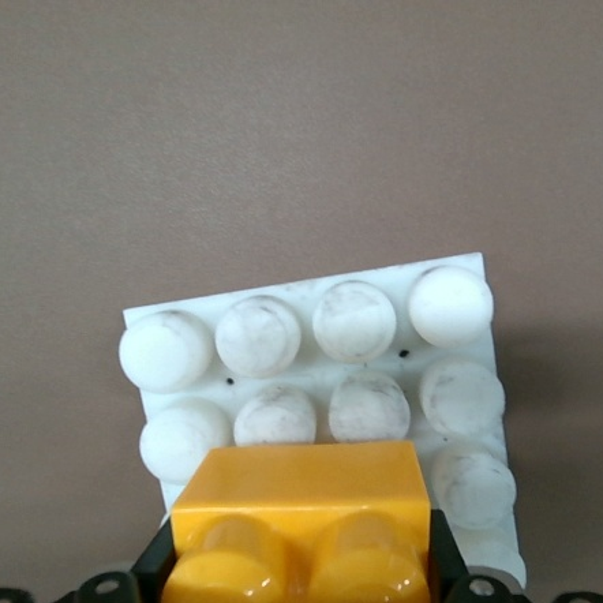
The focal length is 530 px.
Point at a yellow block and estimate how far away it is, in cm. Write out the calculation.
Position in the image: (313, 531)
Edge pixels: (176, 548), (427, 548)
Apparent size = 427 - 176 = 251 px
Actual size ≈ 6.0 cm
Distance from the camera = focal length * actual size / apparent size = 530 * 6.0 / 251 = 12.7 cm
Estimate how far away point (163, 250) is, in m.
0.19
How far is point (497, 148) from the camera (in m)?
0.18
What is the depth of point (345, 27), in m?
0.18
